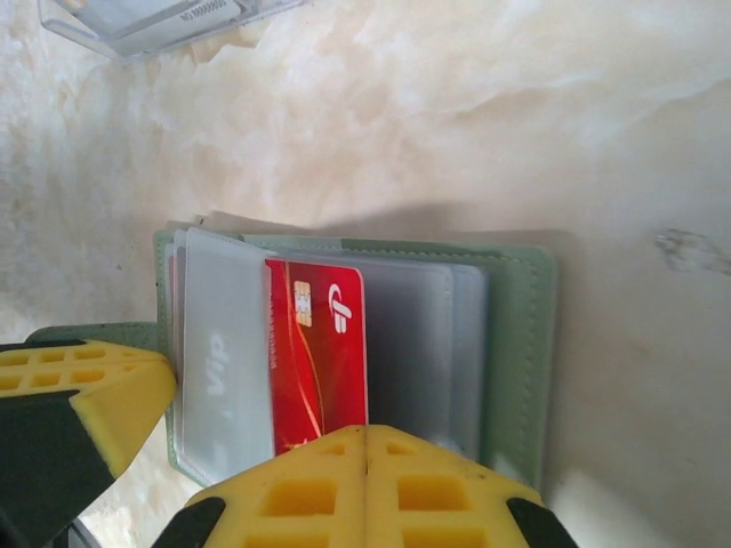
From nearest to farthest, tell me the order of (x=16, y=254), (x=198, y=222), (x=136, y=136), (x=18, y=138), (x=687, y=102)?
1. (x=687, y=102)
2. (x=198, y=222)
3. (x=136, y=136)
4. (x=18, y=138)
5. (x=16, y=254)

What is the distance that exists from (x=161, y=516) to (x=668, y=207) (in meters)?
0.24

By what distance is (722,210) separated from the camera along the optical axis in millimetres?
76

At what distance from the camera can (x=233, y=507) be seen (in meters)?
0.06

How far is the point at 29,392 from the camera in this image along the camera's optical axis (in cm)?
14.1

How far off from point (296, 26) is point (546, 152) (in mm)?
86

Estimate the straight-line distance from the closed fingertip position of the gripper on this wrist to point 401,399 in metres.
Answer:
0.02

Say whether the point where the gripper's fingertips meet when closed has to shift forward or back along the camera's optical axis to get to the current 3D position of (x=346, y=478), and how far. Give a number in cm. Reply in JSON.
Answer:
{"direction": "back", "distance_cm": 2.5}

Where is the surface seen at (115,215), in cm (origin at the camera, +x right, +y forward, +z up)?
(-12.2, 21.8, 3.1)

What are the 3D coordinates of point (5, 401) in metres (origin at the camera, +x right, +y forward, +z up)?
(-0.109, 0.134, -0.037)

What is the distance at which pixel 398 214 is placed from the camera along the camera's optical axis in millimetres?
117

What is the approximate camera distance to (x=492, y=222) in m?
0.10

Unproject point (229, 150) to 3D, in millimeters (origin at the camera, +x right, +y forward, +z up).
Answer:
(-48, 158, 46)

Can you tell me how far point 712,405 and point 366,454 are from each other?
0.06 meters

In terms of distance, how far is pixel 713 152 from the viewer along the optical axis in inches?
2.98

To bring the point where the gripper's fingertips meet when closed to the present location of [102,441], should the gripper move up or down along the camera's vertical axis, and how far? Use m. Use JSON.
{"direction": "down", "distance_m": 0.018}

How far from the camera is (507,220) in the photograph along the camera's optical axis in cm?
9.9

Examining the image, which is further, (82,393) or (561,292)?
(82,393)

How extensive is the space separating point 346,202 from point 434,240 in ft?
0.10

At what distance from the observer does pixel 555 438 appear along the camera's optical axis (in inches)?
3.79

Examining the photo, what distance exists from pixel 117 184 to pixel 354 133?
148 millimetres

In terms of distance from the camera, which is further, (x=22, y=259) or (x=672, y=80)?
(x=22, y=259)

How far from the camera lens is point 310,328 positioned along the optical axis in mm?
111

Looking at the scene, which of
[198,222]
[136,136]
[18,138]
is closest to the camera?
[198,222]

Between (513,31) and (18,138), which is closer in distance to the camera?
(513,31)

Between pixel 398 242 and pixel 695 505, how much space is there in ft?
0.26

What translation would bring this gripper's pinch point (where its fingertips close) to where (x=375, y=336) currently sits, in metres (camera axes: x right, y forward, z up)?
(0.002, 0.015, 0.021)
